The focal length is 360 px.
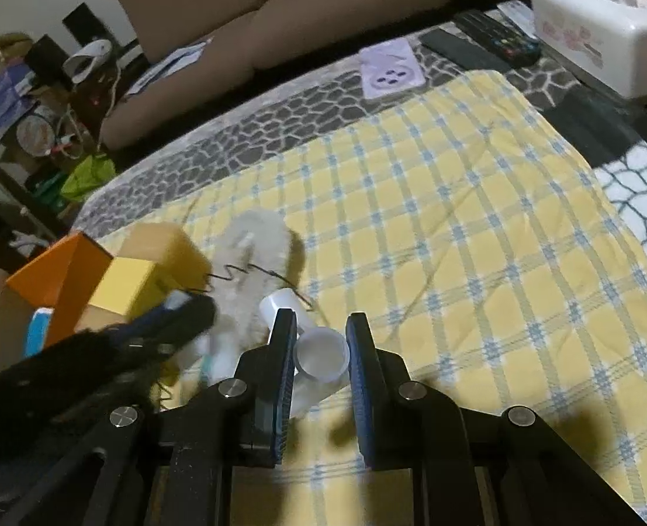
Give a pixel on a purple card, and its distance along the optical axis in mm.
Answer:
[390, 71], 393 mm

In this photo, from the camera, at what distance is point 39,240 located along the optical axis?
1046 mm

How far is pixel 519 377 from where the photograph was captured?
0.565 feet

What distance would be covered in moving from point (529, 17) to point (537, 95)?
19.3 cm

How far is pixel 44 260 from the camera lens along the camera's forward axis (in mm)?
334

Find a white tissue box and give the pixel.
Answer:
[604,19]

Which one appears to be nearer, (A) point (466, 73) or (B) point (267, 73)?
(A) point (466, 73)

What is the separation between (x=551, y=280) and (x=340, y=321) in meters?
0.142

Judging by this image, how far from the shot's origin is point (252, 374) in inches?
3.48

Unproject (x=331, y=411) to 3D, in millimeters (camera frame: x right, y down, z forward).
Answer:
(5, 92, 209)

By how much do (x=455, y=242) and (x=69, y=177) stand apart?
4.829ft

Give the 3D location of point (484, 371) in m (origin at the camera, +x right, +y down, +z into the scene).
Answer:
(0.091, 0.063, 0.183)

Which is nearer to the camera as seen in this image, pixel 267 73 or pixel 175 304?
pixel 175 304

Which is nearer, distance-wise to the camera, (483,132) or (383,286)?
(383,286)

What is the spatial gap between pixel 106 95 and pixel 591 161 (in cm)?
140.2

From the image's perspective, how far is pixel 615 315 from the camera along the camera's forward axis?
15.9 cm

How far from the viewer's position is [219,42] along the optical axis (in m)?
0.937

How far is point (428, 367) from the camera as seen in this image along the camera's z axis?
200 millimetres

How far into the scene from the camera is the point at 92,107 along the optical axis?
0.977 metres

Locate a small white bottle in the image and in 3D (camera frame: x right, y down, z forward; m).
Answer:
[320, 353], at (-0.001, 0.032, 0.126)
